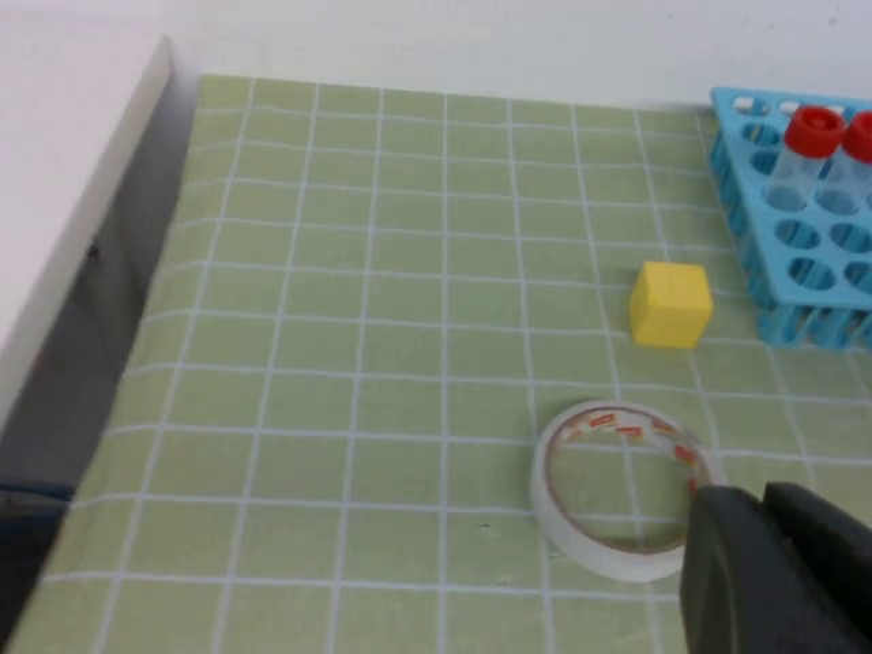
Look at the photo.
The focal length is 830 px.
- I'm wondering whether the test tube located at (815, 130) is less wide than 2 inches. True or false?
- true
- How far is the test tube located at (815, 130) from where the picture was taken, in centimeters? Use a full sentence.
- The camera sees the test tube located at (815, 130) at a depth of 49.5 centimeters.
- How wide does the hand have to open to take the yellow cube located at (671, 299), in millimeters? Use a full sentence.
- The yellow cube located at (671, 299) is approximately 51 millimeters in width.
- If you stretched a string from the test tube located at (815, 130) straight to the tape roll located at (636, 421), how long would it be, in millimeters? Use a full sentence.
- The distance separating the test tube located at (815, 130) and the tape roll located at (636, 421) is roughly 206 millimeters.
